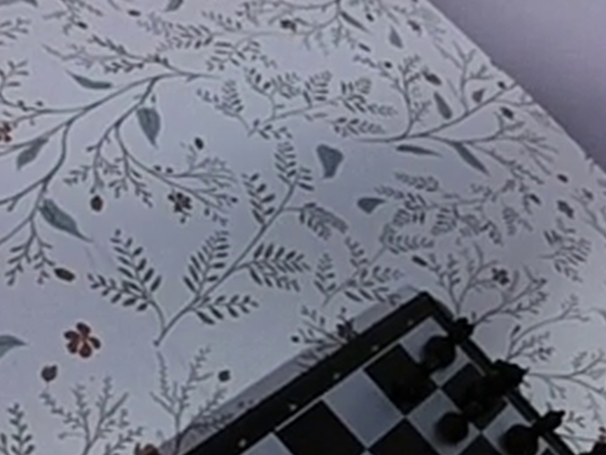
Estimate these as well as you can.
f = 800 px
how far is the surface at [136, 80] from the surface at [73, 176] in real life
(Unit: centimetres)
That's roughly 9.6 centimeters.
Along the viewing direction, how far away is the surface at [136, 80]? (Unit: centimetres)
The depth is 47.7 centimeters.
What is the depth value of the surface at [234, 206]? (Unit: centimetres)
Maybe 44.1 centimeters.
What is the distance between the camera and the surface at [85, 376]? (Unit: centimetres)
33.6 centimeters or so.
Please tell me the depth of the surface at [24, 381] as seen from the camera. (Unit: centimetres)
I'd estimate 32.2 centimeters.
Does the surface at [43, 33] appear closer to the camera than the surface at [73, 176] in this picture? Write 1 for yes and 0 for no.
0
